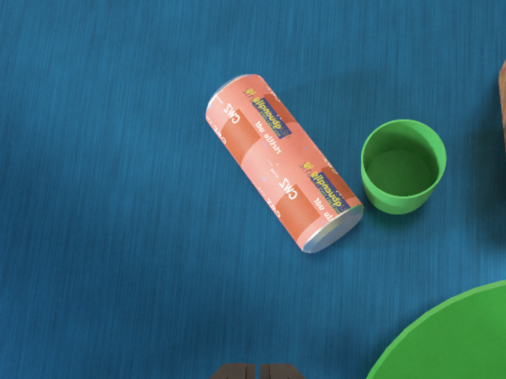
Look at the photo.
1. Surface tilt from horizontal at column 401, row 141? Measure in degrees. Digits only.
87
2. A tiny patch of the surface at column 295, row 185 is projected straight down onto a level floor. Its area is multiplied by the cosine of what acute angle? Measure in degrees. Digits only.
10
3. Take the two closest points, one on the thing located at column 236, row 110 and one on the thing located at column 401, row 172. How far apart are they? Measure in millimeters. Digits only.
8
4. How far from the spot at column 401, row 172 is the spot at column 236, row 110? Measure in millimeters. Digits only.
130
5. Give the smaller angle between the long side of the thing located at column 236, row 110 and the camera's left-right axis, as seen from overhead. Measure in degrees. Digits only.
55
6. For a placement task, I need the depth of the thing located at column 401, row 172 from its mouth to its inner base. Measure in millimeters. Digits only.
52
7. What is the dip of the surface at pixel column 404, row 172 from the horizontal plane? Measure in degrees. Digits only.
0
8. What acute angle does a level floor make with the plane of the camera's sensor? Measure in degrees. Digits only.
19
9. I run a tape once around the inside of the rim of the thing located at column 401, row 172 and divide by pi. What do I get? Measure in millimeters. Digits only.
51
